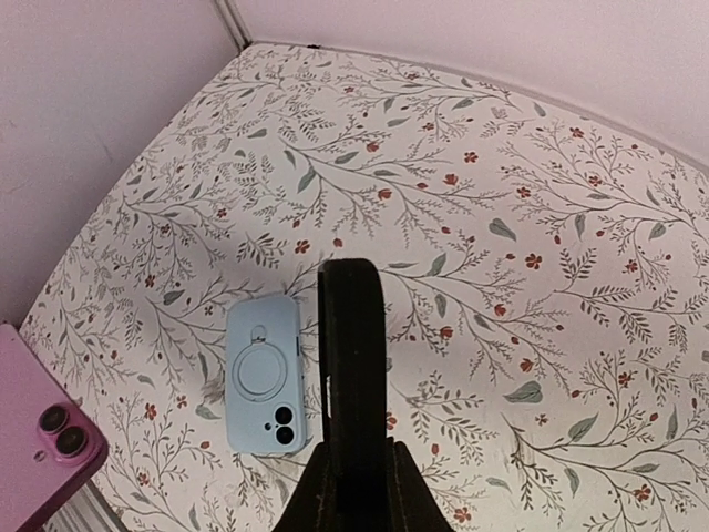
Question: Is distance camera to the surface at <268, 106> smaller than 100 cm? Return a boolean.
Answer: True

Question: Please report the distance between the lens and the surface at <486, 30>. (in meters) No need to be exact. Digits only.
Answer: 0.41

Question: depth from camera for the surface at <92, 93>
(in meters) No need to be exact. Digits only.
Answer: 0.49

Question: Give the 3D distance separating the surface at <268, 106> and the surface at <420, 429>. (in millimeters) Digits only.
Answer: 477

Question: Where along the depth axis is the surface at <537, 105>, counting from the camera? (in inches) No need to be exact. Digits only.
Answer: 16

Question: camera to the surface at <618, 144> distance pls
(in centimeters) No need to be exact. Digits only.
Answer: 37

